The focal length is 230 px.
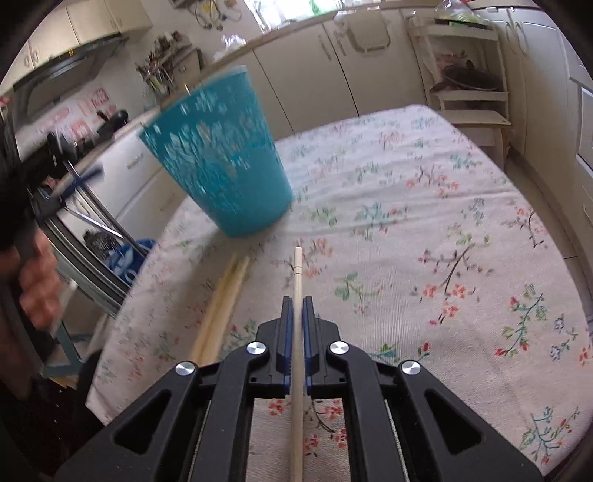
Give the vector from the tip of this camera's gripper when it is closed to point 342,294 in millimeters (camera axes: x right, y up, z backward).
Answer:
(30, 4, -25)

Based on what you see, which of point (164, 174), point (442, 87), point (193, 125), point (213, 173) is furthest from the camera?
point (164, 174)

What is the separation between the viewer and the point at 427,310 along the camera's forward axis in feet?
0.39

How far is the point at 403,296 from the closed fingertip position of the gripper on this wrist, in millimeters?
67

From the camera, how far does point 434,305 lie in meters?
0.12

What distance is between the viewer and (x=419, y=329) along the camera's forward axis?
11.3cm

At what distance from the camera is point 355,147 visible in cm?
29.2

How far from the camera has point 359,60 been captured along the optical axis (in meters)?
0.76

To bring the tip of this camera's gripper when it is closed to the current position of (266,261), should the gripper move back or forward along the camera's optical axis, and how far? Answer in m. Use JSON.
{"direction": "forward", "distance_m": 0.081}

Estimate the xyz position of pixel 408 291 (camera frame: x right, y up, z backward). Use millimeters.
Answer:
(72, -28, -134)

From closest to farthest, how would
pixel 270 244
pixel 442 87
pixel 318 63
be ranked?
pixel 270 244, pixel 442 87, pixel 318 63

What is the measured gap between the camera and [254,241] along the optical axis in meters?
0.24

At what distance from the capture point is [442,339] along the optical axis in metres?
0.10

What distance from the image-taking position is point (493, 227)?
127mm

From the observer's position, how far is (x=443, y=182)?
181 millimetres

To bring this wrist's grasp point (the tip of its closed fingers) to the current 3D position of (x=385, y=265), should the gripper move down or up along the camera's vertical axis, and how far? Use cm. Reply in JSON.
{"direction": "up", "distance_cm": 2.4}

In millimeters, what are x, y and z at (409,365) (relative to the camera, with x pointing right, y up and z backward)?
(38, -39, -63)

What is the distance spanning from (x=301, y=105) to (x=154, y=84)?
139.3 cm

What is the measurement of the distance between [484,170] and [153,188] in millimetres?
1449

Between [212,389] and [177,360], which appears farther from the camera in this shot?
[177,360]

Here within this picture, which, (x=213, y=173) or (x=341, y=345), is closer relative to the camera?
(x=341, y=345)

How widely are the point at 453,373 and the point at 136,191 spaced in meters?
1.42

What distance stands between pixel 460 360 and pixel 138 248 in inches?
29.22

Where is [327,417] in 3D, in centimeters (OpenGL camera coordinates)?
(1.7, -9.3, -10.0)

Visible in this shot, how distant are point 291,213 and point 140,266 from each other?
0.69m

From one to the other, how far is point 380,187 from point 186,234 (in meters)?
0.27
